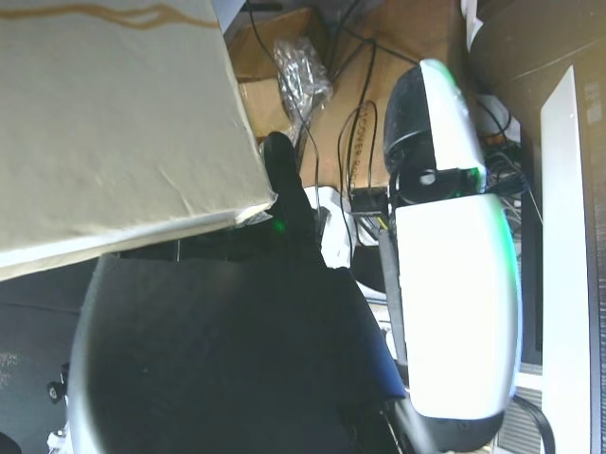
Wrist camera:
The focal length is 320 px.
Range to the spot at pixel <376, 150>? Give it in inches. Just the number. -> 22.6
